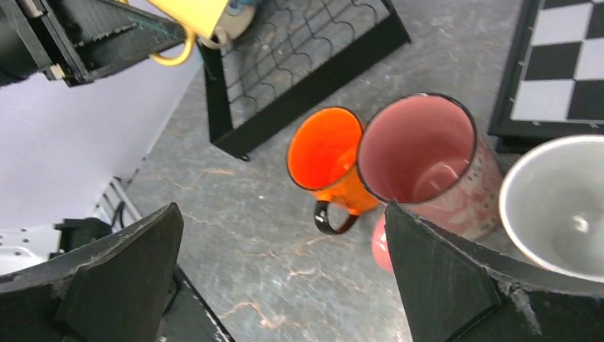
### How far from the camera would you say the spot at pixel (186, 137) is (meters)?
~0.678m

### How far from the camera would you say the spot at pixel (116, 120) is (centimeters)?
~76.0cm

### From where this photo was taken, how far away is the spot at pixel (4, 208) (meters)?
~0.684m

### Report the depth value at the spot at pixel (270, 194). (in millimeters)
~486mm

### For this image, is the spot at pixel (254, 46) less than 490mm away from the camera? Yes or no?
no

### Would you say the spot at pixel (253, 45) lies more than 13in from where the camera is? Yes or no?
yes

